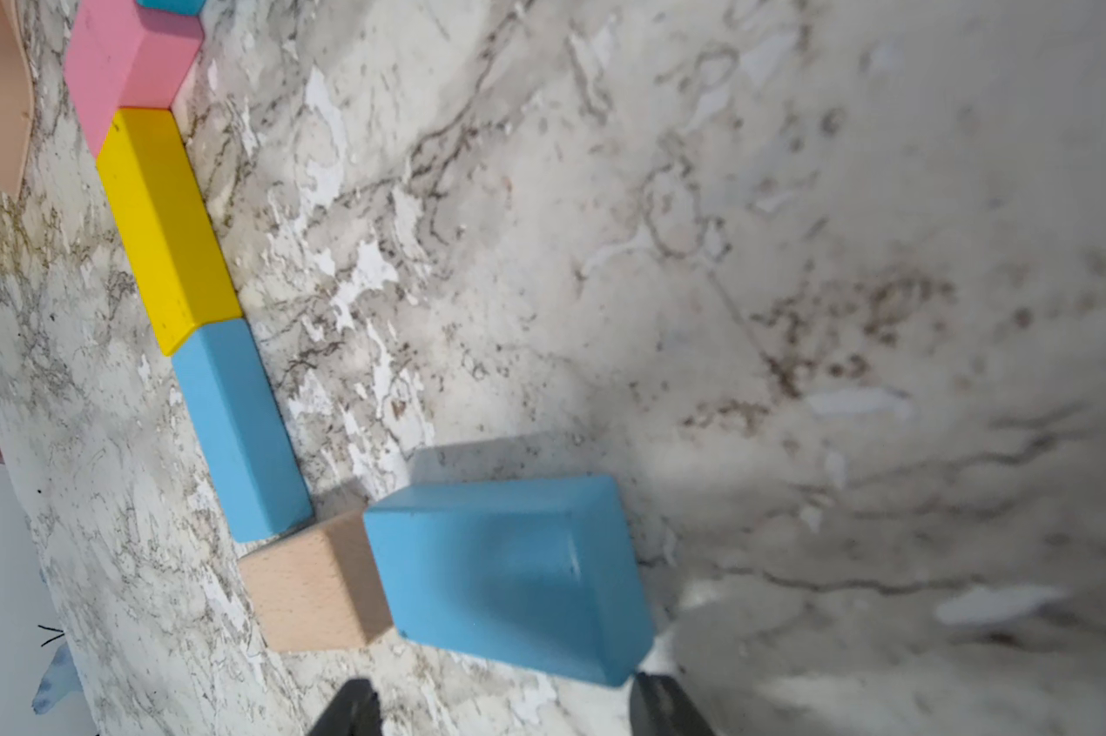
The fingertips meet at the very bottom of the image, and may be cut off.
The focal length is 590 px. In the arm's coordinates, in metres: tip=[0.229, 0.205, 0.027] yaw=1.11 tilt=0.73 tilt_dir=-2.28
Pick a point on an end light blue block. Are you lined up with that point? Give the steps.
End light blue block: at (508, 569)
Where the gripper would land if lowered vertically: (528, 684)
Offset right in the image ~ -0.005 m
Offset up in the image ~ 0.019 m
Image right, in the arm's axes = (cos(yaw), sin(yaw)) = (cos(1.11), sin(1.11)) = (0.445, 0.896)
Image up, in the arm's axes = (-sin(yaw), cos(yaw)) = (-0.896, 0.445)
Move = offset right * image right + offset up * image up = -0.005 * (0.445, 0.896) + 0.019 * (-0.896, 0.445) = (-0.019, 0.004) m
Goal = tip + move = (0.229, 0.205) + (-0.019, 0.004) = (0.210, 0.209) m
Distance to move = sqrt((-0.019)**2 + 0.004**2) = 0.019 m
Lined up (within 0.02 m)? 0.019 < 0.02, so yes
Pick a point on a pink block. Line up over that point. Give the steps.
Pink block: at (131, 54)
Where the gripper would land if lowered vertically: (528, 684)
Offset right in the image ~ -0.125 m
Offset up in the image ~ 0.106 m
Image right, in the arm's axes = (cos(yaw), sin(yaw)) = (cos(1.11), sin(1.11)) = (0.445, 0.896)
Image up, in the arm's axes = (-sin(yaw), cos(yaw)) = (-0.896, 0.445)
Move = offset right * image right + offset up * image up = -0.125 * (0.445, 0.896) + 0.106 * (-0.896, 0.445) = (-0.151, -0.065) m
Goal = tip + move = (0.229, 0.205) + (-0.151, -0.065) = (0.078, 0.140) m
Distance to move = sqrt((-0.151)**2 + (-0.065)**2) = 0.164 m
Lined up before the move (within 0.02 m)? 0.164 >= 0.02, so no
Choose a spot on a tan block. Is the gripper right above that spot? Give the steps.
Tan block: at (310, 579)
Where the gripper would land if lowered vertically: (528, 684)
Offset right in the image ~ -0.070 m
Offset up in the image ~ -0.012 m (as if seen from straight overhead; perspective puts the point's pixel above the landing spot)
Image right, in the arm's axes = (cos(yaw), sin(yaw)) = (cos(1.11), sin(1.11)) = (0.445, 0.896)
Image up, in the arm's axes = (-sin(yaw), cos(yaw)) = (-0.896, 0.445)
Move = offset right * image right + offset up * image up = -0.070 * (0.445, 0.896) + (-0.012) * (-0.896, 0.445) = (-0.020, -0.068) m
Goal = tip + move = (0.229, 0.205) + (-0.020, -0.068) = (0.209, 0.137) m
Distance to move = sqrt((-0.020)**2 + (-0.068)**2) = 0.071 m
Lined up (within 0.02 m)? 0.071 >= 0.02, so no
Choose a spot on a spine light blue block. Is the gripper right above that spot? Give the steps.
Spine light blue block: at (240, 435)
Where the gripper would land if lowered vertically: (528, 684)
Offset right in the image ~ -0.101 m
Offset up in the image ~ 0.015 m
Image right, in the arm's axes = (cos(yaw), sin(yaw)) = (cos(1.11), sin(1.11)) = (0.445, 0.896)
Image up, in the arm's axes = (-sin(yaw), cos(yaw)) = (-0.896, 0.445)
Move = offset right * image right + offset up * image up = -0.101 * (0.445, 0.896) + 0.015 * (-0.896, 0.445) = (-0.058, -0.084) m
Goal = tip + move = (0.229, 0.205) + (-0.058, -0.084) = (0.171, 0.121) m
Distance to move = sqrt((-0.058)**2 + (-0.084)**2) = 0.102 m
Lined up (within 0.02 m)? 0.102 >= 0.02, so no
